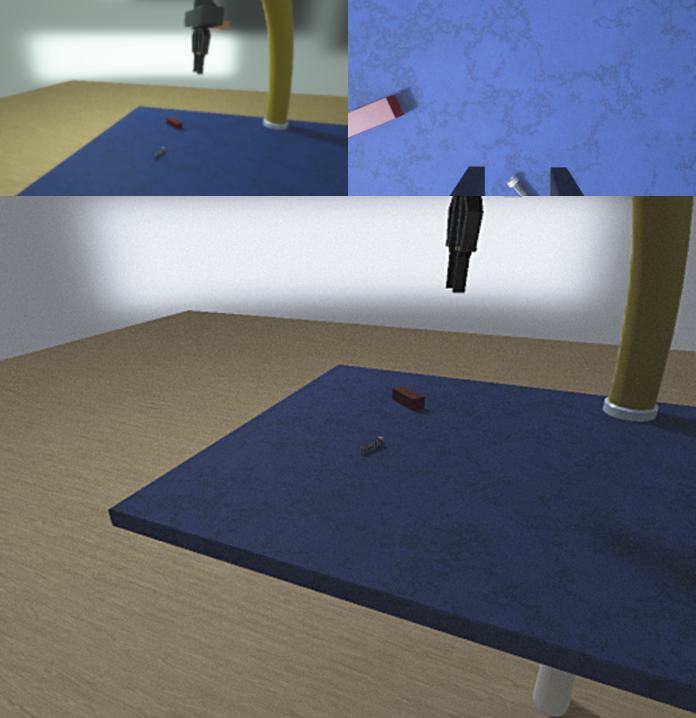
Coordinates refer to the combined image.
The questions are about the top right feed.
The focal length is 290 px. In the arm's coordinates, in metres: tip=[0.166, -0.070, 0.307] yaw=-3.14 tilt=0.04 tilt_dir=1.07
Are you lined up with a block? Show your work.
Block: pixel (373, 115)
Spot straight below the gripper: (522, 102)
Offset right in the picture ≈ -0.180 m
Offset up in the picture ≈ -0.015 m
Picture right, in the arm's axes = (cos(yaw), sin(yaw)) = (cos(-3.14), sin(-3.14)) = (-1.000, -0.002)
Picture up, in the arm's axes = (-sin(yaw), cos(yaw)) = (0.002, -1.000)
Move = offset right × picture right + offset up × picture up = -0.180 × (-1.000, -0.002) + (-0.015) × (0.002, -1.000) = (0.180, 0.015) m
New position = tip + move = (0.166, -0.070) + (0.180, 0.015) = (0.346, -0.055) m
Length of the move = √(0.180² + 0.015²) = 0.181 m
Lined up (within 0.02 m)? 0.181 ≥ 0.02, so no
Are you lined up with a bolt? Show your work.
Bolt: pixel (516, 186)
Spot straight below the gripper: (522, 102)
Offset right in the picture ≈ -0.006 m
Offset up in the picture ≈ -0.108 m
Picture right, in the arm's axes = (cos(yaw), sin(yaw)) = (cos(-3.14), sin(-3.14)) = (-1.000, -0.002)
Picture up, in the arm's axes = (-sin(yaw), cos(yaw)) = (0.002, -1.000)
Move = offset right × picture right + offset up × picture up = -0.006 × (-1.000, -0.002) + (-0.108) × (0.002, -1.000) = (0.006, 0.108) m
New position = tip + move = (0.166, -0.070) + (0.006, 0.108) = (0.172, 0.038) m
Length of the move = √(0.006² + 0.108²) = 0.108 m
Lined up (within 0.02 m)? 0.108 ≥ 0.02, so no
